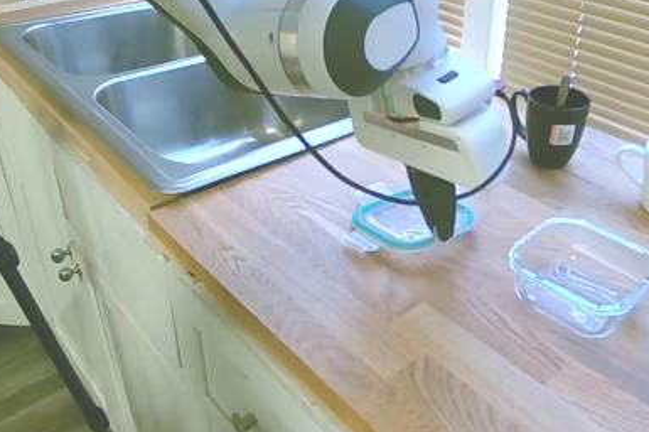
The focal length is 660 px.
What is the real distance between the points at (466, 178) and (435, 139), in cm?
4.7
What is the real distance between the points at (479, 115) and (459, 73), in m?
0.043
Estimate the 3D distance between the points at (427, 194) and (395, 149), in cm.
6.0
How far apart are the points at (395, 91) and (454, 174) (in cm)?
10.0
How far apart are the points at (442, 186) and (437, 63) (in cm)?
14.2
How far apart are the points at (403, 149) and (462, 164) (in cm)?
8.7
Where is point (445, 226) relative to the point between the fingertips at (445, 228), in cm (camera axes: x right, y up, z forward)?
-0.2, 0.3, -1.6
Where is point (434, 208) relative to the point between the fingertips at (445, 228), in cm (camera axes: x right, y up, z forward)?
-1.6, 2.4, -2.5
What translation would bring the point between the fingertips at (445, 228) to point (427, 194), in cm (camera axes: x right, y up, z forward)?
-2.4, 3.9, -2.9
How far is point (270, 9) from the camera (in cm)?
53.2
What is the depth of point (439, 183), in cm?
67.5
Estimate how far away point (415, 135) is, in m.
0.652
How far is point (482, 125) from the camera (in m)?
0.585
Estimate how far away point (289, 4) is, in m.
0.520
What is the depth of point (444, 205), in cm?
69.8
